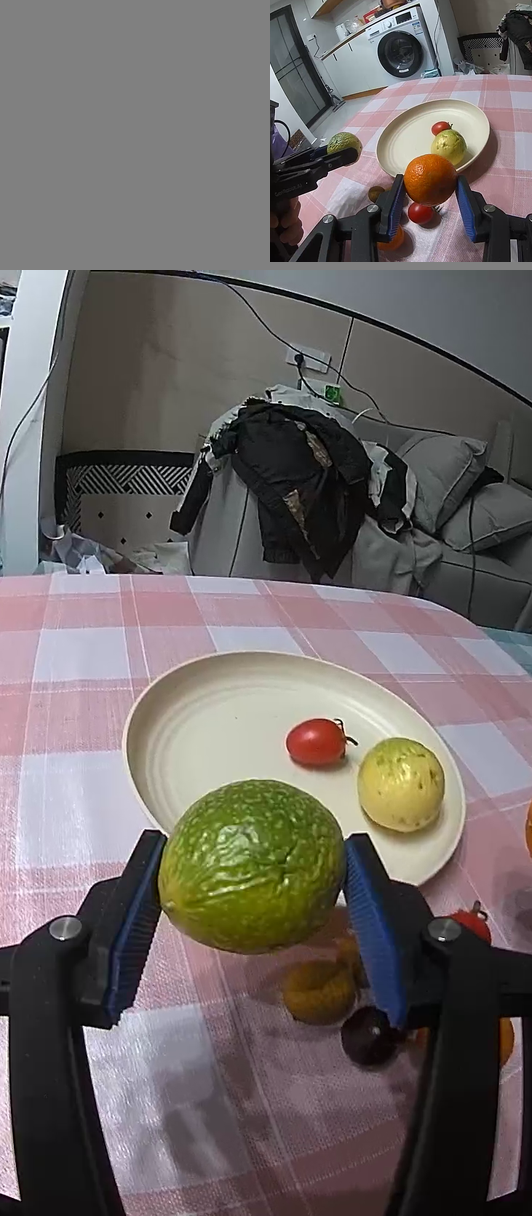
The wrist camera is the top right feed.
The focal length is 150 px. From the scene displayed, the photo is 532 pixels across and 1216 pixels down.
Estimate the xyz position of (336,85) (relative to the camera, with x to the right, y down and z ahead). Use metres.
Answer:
(-1.166, -0.809, 2.463)

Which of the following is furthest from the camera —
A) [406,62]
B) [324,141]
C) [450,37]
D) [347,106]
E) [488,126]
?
[347,106]

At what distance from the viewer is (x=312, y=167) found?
13.9 cm

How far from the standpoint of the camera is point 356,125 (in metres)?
0.448

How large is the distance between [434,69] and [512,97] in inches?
39.71

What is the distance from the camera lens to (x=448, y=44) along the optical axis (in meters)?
1.155

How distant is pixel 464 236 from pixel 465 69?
143.7 cm

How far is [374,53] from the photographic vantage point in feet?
4.872

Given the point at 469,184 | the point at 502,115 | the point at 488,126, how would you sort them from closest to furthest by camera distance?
the point at 469,184
the point at 488,126
the point at 502,115

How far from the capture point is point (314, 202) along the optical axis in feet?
0.891

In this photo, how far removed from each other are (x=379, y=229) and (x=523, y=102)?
13.74 inches

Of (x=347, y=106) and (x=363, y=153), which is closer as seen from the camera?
(x=363, y=153)

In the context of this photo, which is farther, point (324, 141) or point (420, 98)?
point (324, 141)

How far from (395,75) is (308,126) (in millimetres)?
1635

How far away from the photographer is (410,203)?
192 millimetres

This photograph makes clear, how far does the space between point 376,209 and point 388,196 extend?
0.047ft

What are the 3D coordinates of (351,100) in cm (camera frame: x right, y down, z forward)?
(-83.7, -51.9, 245.8)

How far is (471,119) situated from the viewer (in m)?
0.258

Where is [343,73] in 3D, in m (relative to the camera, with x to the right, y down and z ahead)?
(-0.915, -0.889, 2.154)

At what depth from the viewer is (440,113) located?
0.312m

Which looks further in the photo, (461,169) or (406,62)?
(406,62)

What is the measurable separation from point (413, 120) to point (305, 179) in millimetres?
252

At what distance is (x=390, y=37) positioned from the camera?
125.8 centimetres
